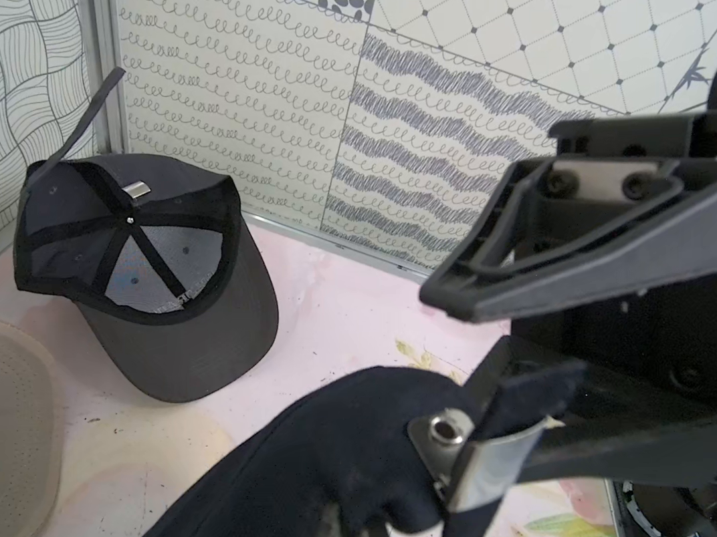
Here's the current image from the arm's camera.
the surface at (304, 121) ↔ the surface at (467, 7) distance:
24 cm
the surface at (467, 7) or the surface at (602, 467) farther away:
The surface at (467, 7)
nearest to cam (the surface at (271, 38)|the surface at (709, 399)):
The surface at (709, 399)
estimated depth of the surface at (73, 33):
56 cm
distance from camera to the surface at (304, 121):
63 cm
depth to the surface at (255, 157):
68 cm
